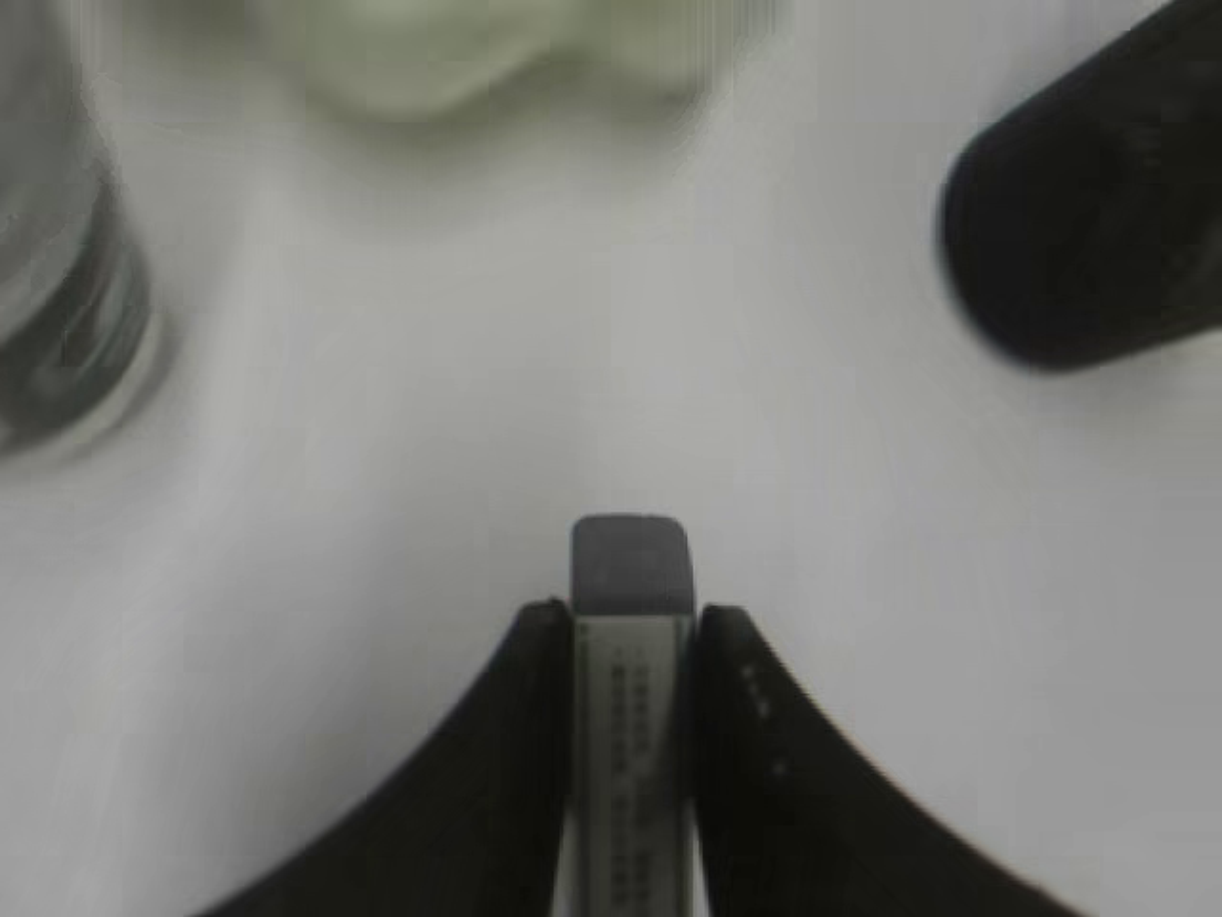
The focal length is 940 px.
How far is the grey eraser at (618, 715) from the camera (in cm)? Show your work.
Real size ≈ 1.2 cm
Edges: (573, 715), (680, 715)
Size in the image = 680 − 573 = 107 px
Depth = focal length × real size ÷ size in the image = 940 × 1.2 ÷ 107 = 10.5 cm
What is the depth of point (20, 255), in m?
0.14
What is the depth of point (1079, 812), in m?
0.28
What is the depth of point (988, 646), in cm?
27.7
